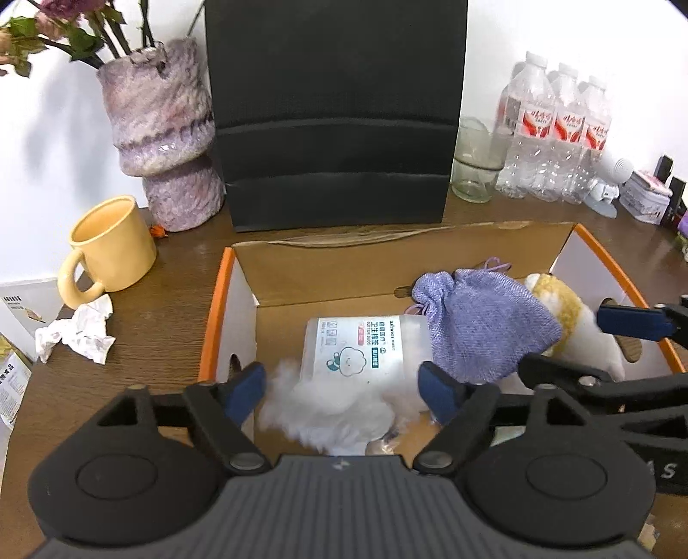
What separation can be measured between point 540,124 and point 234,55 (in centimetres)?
38.9

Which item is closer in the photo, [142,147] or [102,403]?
[102,403]

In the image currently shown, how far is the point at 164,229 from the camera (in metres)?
0.381

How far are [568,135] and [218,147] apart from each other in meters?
0.471

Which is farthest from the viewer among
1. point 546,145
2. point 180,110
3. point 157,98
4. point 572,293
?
point 546,145

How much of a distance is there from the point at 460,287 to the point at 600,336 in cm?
12.8

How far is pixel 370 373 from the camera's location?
192 mm

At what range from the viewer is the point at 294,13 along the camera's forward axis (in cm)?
21.6

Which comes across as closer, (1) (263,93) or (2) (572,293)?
(2) (572,293)

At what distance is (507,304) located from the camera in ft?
0.620

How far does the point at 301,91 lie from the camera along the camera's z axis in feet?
0.896

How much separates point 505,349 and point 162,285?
32.9cm

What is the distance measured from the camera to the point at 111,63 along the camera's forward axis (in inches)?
8.01

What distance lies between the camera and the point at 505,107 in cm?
36.4

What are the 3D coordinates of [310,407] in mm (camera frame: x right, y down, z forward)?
(-19, 72, 185)

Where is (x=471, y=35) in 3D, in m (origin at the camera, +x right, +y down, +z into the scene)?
(0.173, -0.337, 0.305)

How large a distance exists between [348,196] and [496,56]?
303 mm

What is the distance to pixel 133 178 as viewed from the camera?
1.403 ft

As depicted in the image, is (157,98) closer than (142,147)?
Yes

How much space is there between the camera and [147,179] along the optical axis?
329 mm

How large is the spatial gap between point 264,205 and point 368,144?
5.39 inches

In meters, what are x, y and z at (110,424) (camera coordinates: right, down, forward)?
(-0.067, 0.039, 0.068)

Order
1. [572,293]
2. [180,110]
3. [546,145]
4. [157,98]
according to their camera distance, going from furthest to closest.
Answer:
[546,145] → [180,110] → [157,98] → [572,293]
